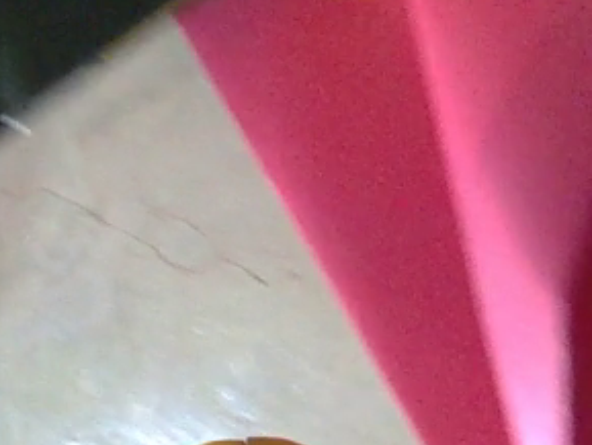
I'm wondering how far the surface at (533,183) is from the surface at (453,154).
0.5 inches.
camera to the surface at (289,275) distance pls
5.6 inches.
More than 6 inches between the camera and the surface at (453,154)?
No.
